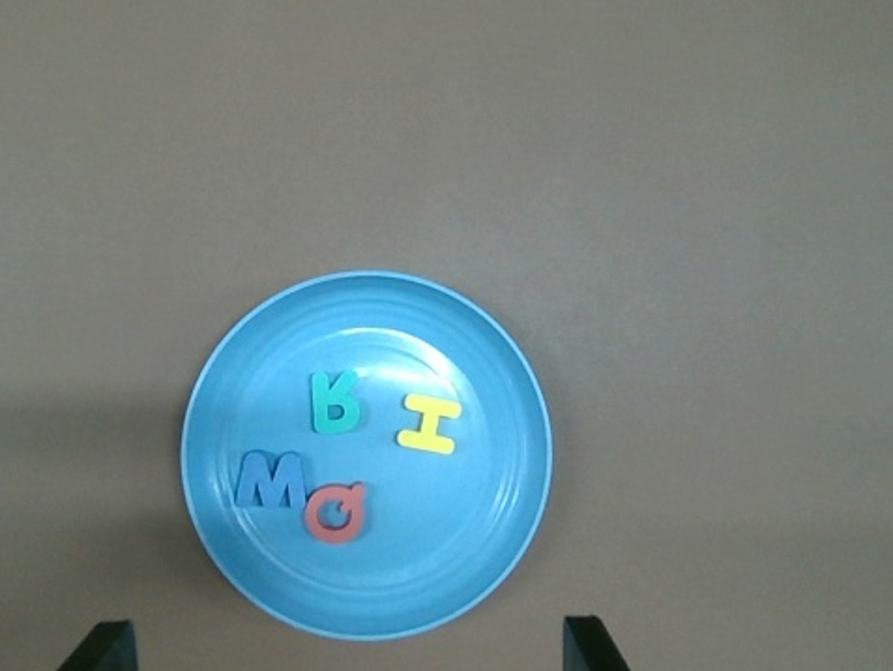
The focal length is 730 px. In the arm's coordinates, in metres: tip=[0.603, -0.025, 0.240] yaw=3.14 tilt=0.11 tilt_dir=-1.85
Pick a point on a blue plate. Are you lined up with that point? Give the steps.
Blue plate: at (367, 458)
Going straight down, the gripper lands at: (362, 467)
Gap right in the picture: about 0.002 m
Gap up in the picture: about 0.005 m
Picture right, in the arm's axes = (cos(yaw), sin(yaw)) = (cos(3.14), sin(3.14)) = (-1.000, 0.002)
Picture up, in the arm's axes = (-sin(yaw), cos(yaw)) = (-0.002, -1.000)
Move = gap right * picture right + gap up * picture up = 0.002 * (-1.000, 0.002) + 0.005 * (-0.002, -1.000) = (-0.002, -0.005) m
New position = tip + move = (0.603, -0.025) + (-0.002, -0.005) = (0.601, -0.030) m
Length of the move = sqrt((-0.002)^2 + (-0.005)^2) = 0.005 m
Lined up (within 0.02 m)? 0.005 < 0.02, so yes
